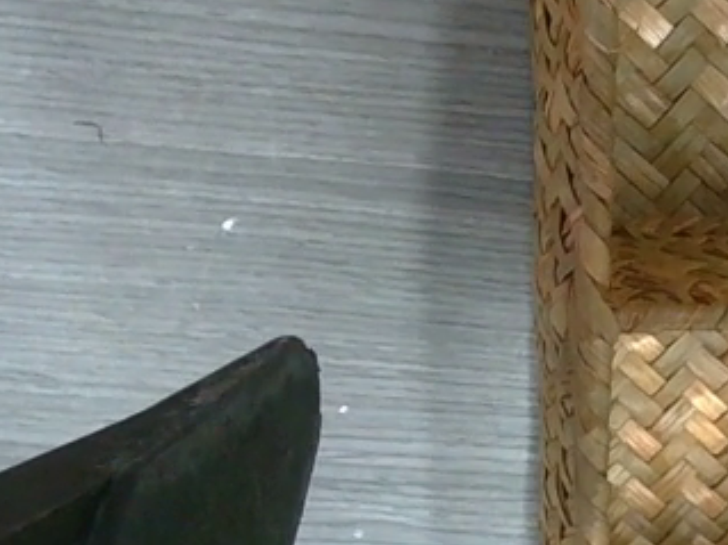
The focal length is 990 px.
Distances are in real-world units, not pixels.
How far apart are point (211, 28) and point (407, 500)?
0.107m

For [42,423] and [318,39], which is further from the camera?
[42,423]

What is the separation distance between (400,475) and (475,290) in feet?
0.150

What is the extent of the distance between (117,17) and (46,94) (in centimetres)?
2.1

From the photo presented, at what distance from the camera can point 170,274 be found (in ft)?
0.700

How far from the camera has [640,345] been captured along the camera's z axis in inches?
8.04

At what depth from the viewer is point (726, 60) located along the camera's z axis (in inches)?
7.25

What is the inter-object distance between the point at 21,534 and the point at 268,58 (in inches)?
5.04

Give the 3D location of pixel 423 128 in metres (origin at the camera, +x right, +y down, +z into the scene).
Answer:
(0.012, -0.029, 0.198)

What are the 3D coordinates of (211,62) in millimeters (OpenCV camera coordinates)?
(-28, -40, 199)

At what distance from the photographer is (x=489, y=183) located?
7.83 inches

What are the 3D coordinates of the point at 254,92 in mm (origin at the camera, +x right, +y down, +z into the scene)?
(-20, -35, 200)

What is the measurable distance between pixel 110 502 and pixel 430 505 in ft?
0.444

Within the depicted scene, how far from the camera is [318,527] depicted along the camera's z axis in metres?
0.227

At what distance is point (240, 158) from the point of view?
0.204 metres

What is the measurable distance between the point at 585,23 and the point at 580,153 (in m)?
0.018

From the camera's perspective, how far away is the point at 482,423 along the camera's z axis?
0.215m

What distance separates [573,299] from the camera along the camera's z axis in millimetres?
144

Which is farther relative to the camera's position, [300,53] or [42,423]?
[42,423]

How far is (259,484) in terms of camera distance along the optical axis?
5.15 inches
